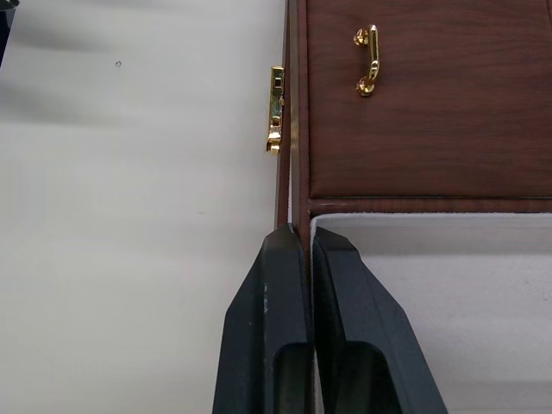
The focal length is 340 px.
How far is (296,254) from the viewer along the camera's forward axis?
0.076 m

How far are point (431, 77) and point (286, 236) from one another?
6.5 cm

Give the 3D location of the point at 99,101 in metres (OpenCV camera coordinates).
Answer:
(-0.097, -0.060, 0.185)

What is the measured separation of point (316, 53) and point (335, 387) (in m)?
0.088

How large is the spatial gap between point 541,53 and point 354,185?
0.260 feet

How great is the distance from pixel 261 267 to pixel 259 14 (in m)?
0.180

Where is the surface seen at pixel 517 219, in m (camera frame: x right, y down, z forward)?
(0.075, 0.003, 0.101)

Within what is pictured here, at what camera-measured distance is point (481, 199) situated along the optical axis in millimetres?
89

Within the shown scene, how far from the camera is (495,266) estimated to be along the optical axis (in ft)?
0.354

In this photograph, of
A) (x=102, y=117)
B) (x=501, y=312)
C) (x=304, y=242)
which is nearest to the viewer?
(x=304, y=242)

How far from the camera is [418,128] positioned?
3.61 inches

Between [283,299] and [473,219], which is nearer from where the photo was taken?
[283,299]

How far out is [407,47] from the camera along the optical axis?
100 millimetres

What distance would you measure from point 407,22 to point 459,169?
5.0 cm

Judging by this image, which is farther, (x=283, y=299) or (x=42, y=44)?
(x=42, y=44)

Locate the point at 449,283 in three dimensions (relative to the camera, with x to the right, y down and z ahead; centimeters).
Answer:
(5.6, 2.4, 10.7)

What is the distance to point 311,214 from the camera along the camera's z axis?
91mm

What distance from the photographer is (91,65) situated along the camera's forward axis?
189mm

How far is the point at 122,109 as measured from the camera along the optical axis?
0.185m

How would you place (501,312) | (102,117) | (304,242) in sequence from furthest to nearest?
(102,117)
(501,312)
(304,242)

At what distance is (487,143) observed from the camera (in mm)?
93

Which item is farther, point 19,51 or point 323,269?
point 19,51
